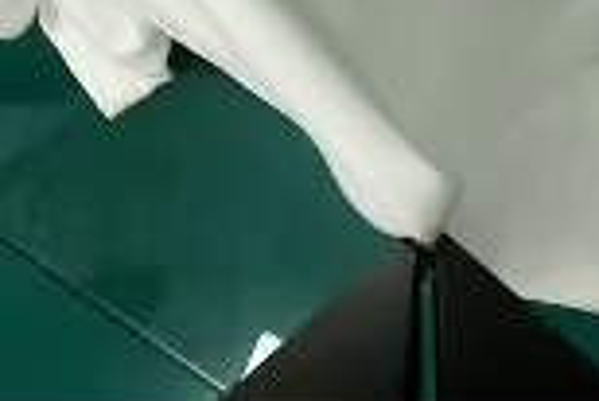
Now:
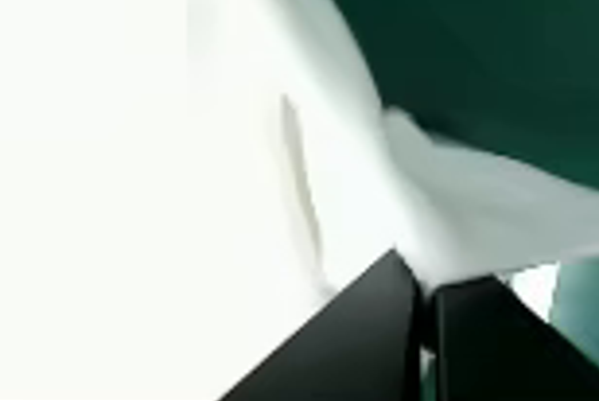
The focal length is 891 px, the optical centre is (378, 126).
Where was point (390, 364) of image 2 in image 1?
on the gripper
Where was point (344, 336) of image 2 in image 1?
on the gripper
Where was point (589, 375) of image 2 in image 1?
on the gripper
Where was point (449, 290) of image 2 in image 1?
on the gripper
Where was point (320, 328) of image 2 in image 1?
on the gripper
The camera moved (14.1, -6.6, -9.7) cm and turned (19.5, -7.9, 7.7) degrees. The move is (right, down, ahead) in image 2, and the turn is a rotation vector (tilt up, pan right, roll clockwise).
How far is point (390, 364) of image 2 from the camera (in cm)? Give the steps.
Same point in image 1: it moves with the camera, so can't triangulate
Depth by eye: about 11.4 cm
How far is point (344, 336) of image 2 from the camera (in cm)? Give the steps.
Same point in image 1: it moves with the camera, so can't triangulate
Depth by eye: about 12.1 cm
